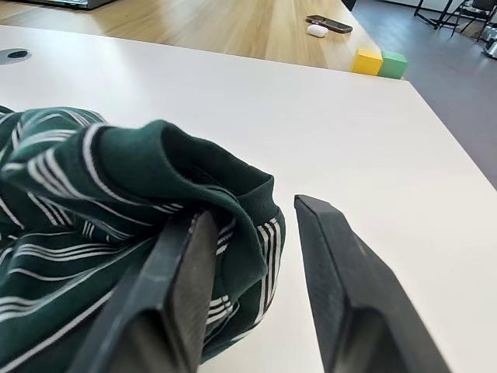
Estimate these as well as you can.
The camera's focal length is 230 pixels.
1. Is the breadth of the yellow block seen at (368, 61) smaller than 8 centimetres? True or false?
true
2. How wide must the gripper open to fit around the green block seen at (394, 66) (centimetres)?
4.6 centimetres
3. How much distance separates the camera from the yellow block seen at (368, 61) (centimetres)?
45.5 centimetres
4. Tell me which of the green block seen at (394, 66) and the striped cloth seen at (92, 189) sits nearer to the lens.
the striped cloth
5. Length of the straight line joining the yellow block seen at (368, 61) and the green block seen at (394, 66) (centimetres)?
4.8 centimetres
